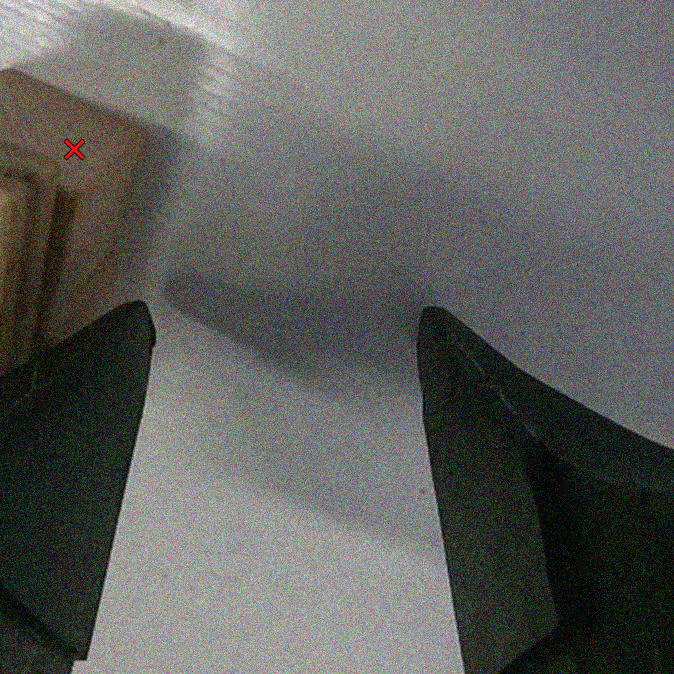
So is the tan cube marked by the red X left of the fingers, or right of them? left
